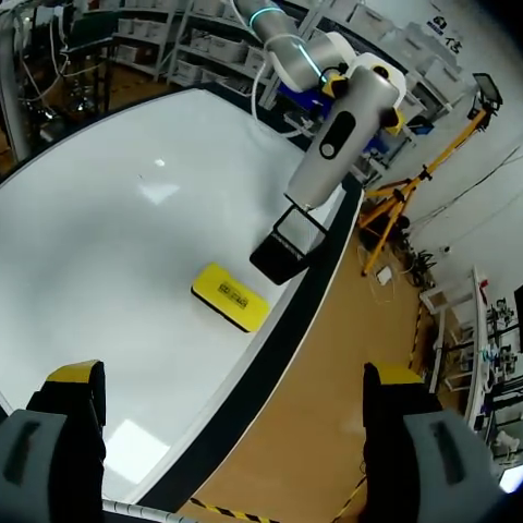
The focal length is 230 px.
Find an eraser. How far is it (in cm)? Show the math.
Pixel: (229, 298)
Opposite edges: (198, 273), (262, 322)
Size in pixels = sqrt((262 - 198)^2 + (322 - 273)^2) = 81 px
Real size ≈ 11.3 cm
Depth = focal length * real size / size in pixels = 230 * 11.3 / 81 = 32.1 cm
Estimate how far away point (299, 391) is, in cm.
110.0
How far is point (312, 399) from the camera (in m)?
1.099
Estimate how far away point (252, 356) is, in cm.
31.6
